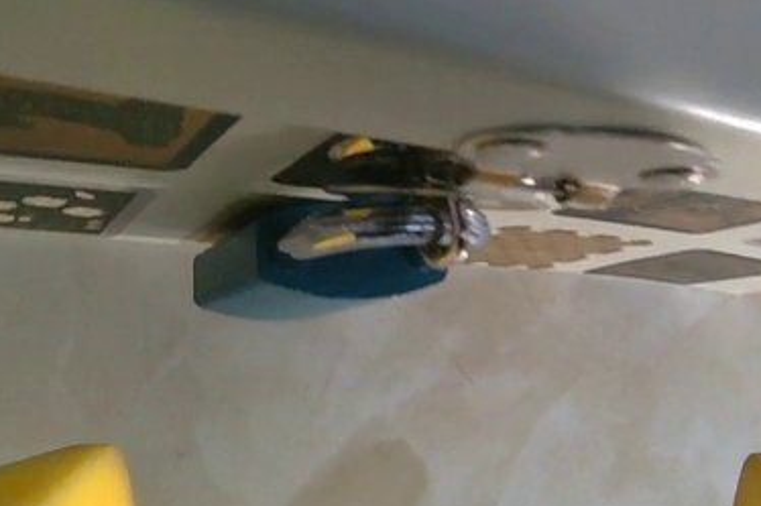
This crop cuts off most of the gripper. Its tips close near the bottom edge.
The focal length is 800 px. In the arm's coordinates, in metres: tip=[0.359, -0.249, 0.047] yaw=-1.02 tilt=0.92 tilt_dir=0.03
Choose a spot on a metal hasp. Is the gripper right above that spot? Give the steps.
Metal hasp: pixel (587, 157)
Going straight down, the gripper lands at: (317, 481)
Offset right in the image ≈ -0.014 m, ignoring height (the point only appears right of the landing spot because of the viewpoint)
Offset up in the image ≈ 0.025 m
Image right, in the arm's axes = (cos(yaw), sin(yaw)) = (cos(-1.02), sin(-1.02)) = (0.523, -0.852)
Image up, in the arm's axes = (-sin(yaw), cos(yaw)) = (0.852, 0.523)
Move = offset right × image right + offset up × image up = -0.014 × (0.523, -0.852) + 0.025 × (0.852, 0.523) = (0.014, 0.025) m
New position = tip + move = (0.359, -0.249) + (0.014, 0.025) = (0.373, -0.224) m
Length of the move = √(0.014² + 0.025²) = 0.029 m
Lined up (within 0.02 m)? 0.029 ≥ 0.02, so no
